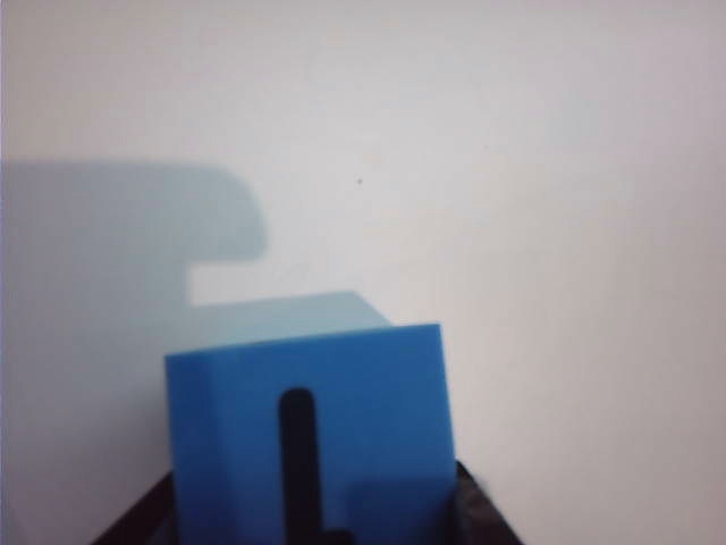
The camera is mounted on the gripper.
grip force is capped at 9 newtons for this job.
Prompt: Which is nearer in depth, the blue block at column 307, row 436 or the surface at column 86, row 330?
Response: The blue block at column 307, row 436.

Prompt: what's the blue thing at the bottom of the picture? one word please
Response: block

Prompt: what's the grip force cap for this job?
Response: it's capped at 9 newtons.

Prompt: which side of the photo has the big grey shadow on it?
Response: the big shadow is on the left side.

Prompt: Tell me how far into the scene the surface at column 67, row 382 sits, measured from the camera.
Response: ~13.3 cm.

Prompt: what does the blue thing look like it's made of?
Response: looks like smooth plastic

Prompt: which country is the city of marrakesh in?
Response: it's in morocco

